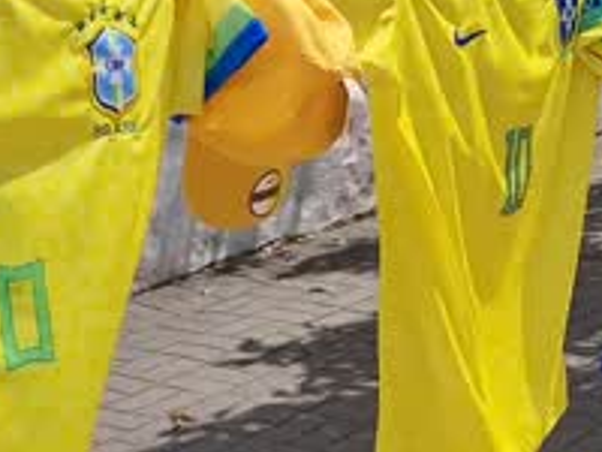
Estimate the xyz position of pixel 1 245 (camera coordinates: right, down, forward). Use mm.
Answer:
(-451, 28, 2536)

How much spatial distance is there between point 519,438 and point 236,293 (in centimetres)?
414

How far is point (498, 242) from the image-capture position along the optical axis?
338 cm

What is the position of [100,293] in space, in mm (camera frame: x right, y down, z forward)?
(-314, 105, 2639)

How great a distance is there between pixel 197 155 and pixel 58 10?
0.46 metres

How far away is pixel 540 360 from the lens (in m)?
3.54

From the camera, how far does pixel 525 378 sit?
3.47 meters

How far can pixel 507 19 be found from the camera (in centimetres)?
335

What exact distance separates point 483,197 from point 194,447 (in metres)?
2.64

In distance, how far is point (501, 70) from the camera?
10.9ft

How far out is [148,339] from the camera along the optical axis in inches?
272

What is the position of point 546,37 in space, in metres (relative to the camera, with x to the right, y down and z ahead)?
(0.51, -0.39, 3.44)

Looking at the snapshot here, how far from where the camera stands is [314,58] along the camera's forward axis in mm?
2699

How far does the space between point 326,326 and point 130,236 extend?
4.29 meters

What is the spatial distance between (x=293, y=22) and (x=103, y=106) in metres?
0.34

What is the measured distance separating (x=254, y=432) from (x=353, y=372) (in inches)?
27.3

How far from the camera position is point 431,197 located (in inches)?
122

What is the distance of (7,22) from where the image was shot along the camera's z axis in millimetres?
2540

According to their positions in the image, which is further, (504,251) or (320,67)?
(504,251)
